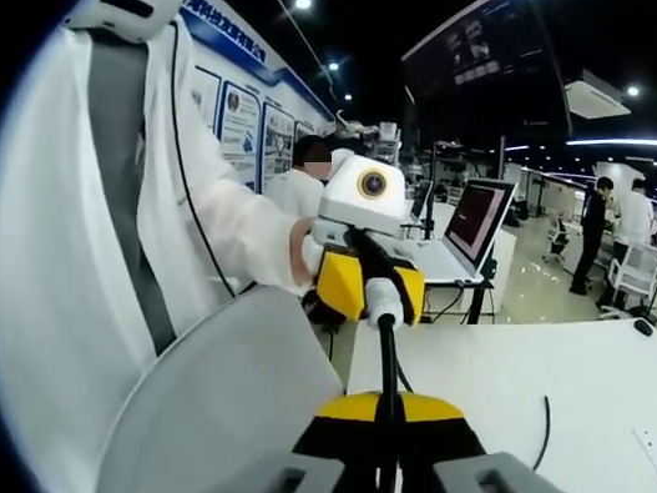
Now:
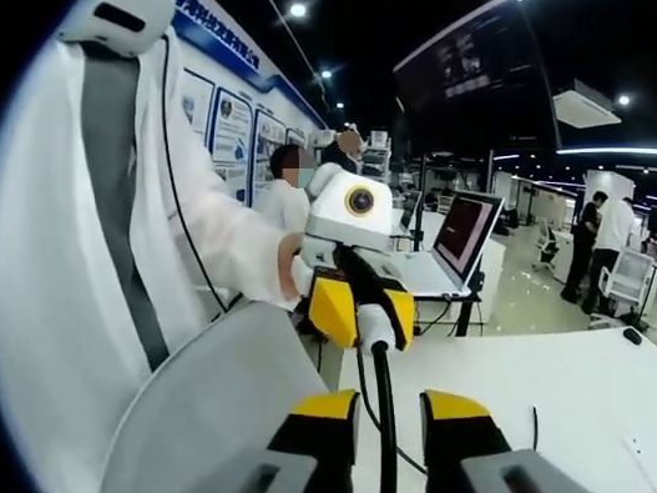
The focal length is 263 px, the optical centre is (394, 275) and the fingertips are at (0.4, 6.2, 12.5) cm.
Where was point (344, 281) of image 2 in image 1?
[354, 256]
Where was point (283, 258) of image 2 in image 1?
[295, 243]
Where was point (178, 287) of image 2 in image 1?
[187, 273]
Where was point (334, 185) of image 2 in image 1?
[347, 168]
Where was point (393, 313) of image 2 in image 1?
[403, 289]
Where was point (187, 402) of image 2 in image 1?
[194, 390]
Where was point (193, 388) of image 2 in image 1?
[201, 375]
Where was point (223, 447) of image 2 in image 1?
[232, 441]
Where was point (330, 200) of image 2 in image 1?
[343, 183]
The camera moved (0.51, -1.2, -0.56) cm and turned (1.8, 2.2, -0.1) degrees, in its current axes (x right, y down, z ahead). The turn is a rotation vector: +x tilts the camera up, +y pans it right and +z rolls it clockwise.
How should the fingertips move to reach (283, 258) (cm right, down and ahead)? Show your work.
In image 1: (295, 243)
Lens distortion: too large to triangulate
Estimated depth ≈ 27.6 cm
Right of the camera ≈ -12.4 cm
Down from the camera ≈ -1.8 cm
Offset = (right, down, depth) - fingertips = (-12.4, -1.8, 27.6) - (0.4, 6.2, 12.5) = (-12.8, -8.0, 15.1) cm
Would the fingertips close on that exact spot? no
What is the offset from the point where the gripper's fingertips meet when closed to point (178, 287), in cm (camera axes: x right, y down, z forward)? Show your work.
In image 1: (187, 273)
Lens distortion: too large to triangulate
Estimated depth ≈ 22.0 cm
Right of the camera ≈ -24.0 cm
Down from the camera ≈ 1.4 cm
Offset = (right, down, depth) - fingertips = (-24.0, 1.4, 22.0) - (0.4, 6.2, 12.5) = (-24.4, -4.8, 9.5) cm
Would the fingertips close on that exact spot? no
